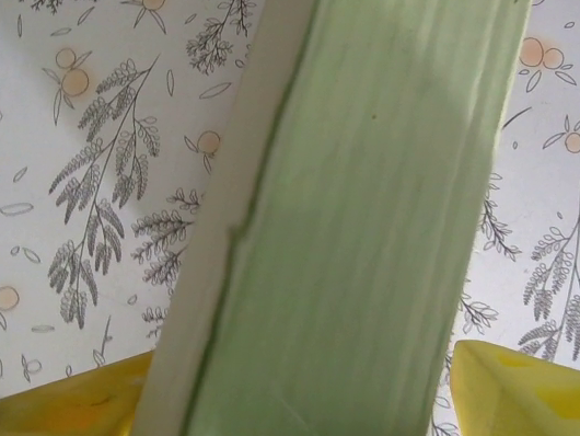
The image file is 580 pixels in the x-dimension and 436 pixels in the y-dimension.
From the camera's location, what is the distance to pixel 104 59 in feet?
0.582

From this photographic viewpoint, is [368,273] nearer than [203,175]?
Yes

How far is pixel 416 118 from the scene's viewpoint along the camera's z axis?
0.197ft

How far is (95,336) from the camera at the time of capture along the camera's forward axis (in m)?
0.170

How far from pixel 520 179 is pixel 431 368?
0.445 ft

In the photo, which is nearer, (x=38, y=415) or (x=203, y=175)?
(x=38, y=415)

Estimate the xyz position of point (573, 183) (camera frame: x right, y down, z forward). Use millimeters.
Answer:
(119, -14, 170)

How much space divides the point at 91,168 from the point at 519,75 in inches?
7.14

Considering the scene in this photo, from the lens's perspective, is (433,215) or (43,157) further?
(43,157)

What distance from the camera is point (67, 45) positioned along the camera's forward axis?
0.584ft

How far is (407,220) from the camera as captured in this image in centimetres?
6.0

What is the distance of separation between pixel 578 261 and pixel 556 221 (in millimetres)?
18

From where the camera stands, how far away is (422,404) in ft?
0.211

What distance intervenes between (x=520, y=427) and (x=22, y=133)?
19.4cm

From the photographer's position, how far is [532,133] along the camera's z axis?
172 millimetres

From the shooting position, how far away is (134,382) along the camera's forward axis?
7.6 centimetres

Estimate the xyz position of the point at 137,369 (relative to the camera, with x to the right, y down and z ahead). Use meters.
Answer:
(-0.029, 0.029, 0.083)

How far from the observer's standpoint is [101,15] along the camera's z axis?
0.179 metres

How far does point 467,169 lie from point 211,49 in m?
0.141

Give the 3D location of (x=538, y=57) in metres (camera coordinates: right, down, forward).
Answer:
(0.107, -0.069, 0.174)

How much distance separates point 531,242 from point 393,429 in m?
0.137
